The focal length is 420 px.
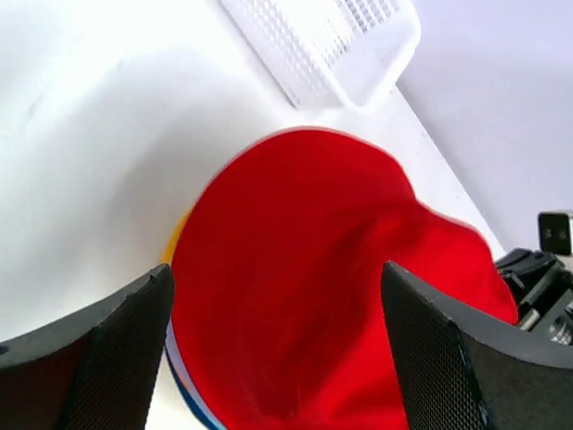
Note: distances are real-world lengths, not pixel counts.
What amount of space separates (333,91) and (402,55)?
0.167 meters

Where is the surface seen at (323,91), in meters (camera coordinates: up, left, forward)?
(0.145, -0.043, 0.501)

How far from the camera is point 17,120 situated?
0.348 m

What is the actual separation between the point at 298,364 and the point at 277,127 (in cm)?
39.5

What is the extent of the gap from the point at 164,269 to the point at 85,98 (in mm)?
315

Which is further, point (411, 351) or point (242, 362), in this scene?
point (242, 362)

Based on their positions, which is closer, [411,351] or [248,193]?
[411,351]

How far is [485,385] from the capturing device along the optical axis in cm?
7.4

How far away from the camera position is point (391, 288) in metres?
0.137

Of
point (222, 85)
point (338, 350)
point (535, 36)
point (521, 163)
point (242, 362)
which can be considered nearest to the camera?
point (338, 350)

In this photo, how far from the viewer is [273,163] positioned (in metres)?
0.263

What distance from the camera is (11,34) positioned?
0.355 metres

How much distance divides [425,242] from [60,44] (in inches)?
14.36

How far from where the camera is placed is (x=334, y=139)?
284 millimetres

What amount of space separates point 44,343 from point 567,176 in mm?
890

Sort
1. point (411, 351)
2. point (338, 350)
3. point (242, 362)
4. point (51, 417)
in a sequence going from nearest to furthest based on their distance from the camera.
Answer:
1. point (51, 417)
2. point (411, 351)
3. point (338, 350)
4. point (242, 362)

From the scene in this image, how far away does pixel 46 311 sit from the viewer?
34.1 centimetres

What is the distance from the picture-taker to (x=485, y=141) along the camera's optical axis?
0.785 m

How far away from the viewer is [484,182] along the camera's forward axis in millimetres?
861

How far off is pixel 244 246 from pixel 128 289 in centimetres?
13.1

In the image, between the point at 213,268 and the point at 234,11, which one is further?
the point at 234,11

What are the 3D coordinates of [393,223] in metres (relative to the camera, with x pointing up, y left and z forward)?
(-0.004, -0.053, 0.211)

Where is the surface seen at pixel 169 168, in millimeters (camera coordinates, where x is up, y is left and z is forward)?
(48, 121, 437)
